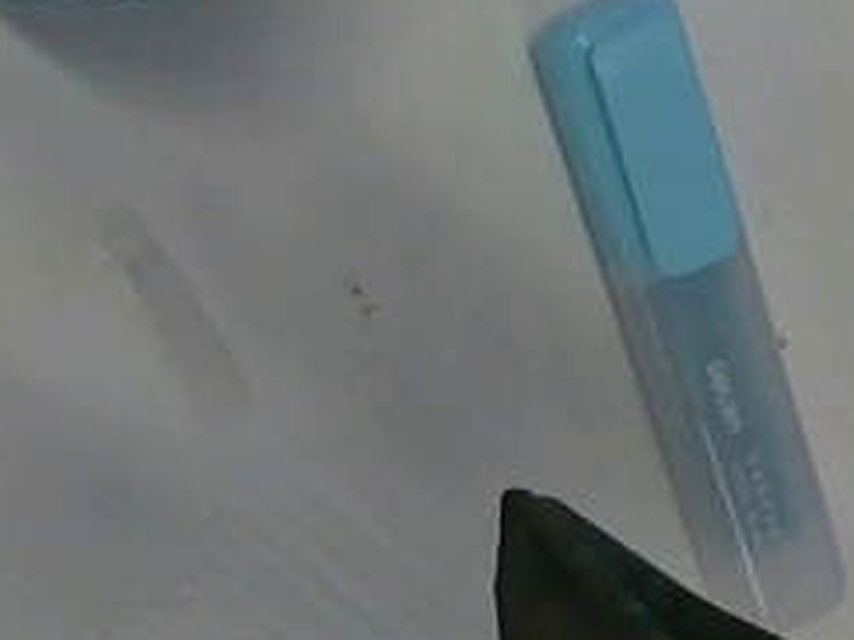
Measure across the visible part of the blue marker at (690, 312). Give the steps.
Real size ≈ 2.3 cm
Edges: (628, 332), (762, 291)
Size in the image = √((762 - 628)² + (332 - 291)²) = 140 px
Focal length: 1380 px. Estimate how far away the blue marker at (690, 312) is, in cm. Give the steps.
Distance = focal length · real size / size in the image = 1380 · 2.3 / 140 = 22.7 cm
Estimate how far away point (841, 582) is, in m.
0.251
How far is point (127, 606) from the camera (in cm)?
24.3
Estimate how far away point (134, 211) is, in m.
0.226
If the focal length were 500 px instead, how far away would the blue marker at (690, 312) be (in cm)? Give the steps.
Distance = focal length · real size / size in the image = 500 · 2.3 / 140 = 8.2 cm
